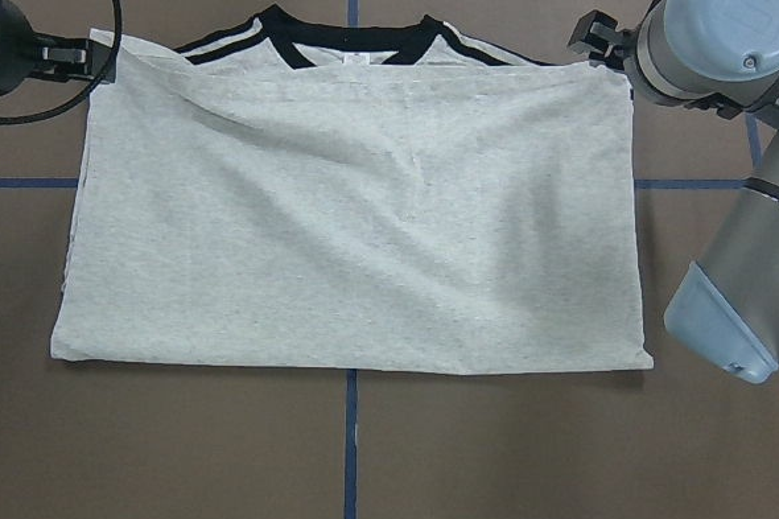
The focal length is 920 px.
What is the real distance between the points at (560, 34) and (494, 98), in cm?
11.4
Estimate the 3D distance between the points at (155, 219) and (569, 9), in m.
0.484
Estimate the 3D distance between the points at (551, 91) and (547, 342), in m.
0.268
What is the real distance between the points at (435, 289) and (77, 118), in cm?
40.3
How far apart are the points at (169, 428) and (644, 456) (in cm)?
41.8
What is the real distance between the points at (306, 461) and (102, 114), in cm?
39.1
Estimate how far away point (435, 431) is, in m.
0.814
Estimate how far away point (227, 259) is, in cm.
86.2
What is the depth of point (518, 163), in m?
0.897
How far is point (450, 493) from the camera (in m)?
0.795
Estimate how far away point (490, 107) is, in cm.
91.7
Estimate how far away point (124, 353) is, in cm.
82.5
